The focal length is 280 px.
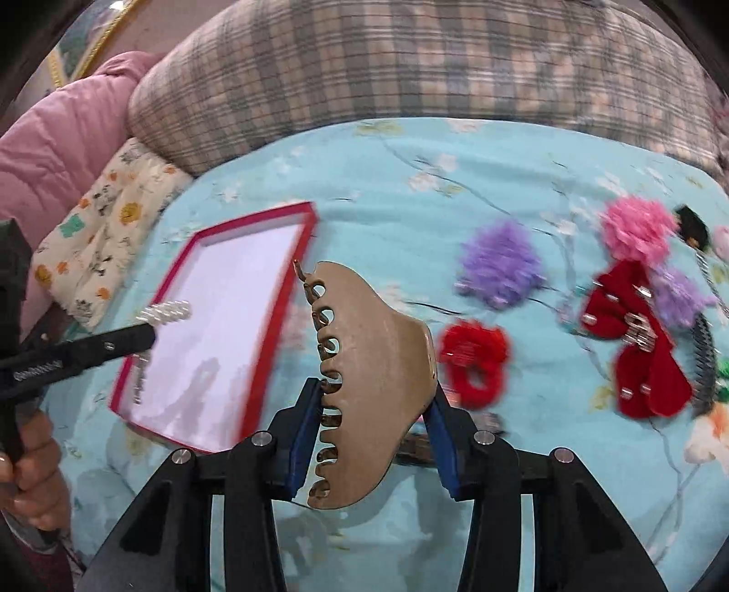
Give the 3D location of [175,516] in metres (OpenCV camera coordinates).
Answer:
(-0.047, 0.049, 0.042)

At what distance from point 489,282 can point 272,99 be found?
0.48 m

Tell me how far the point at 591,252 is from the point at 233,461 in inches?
11.75

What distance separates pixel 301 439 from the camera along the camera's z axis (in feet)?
0.27

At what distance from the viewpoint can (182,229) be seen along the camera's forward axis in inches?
16.37

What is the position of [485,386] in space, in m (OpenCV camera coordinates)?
(0.077, 0.049, 0.173)

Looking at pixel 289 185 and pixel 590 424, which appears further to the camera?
pixel 289 185

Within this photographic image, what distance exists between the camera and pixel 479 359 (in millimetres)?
178

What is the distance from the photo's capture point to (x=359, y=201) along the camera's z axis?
0.33 metres

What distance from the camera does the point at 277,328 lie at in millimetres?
230

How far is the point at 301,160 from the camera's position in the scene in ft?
1.28

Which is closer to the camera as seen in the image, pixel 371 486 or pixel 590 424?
pixel 371 486

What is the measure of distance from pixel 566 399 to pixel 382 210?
269 millimetres

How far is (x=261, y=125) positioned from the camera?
0.42 m

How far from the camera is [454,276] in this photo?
0.815 feet

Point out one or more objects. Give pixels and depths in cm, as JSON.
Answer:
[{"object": "tray", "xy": [278, 314], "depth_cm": 23.3}, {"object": "bed", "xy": [410, 182], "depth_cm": 32.3}]

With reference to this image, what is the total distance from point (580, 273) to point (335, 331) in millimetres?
218

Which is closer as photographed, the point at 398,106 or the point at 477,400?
the point at 477,400
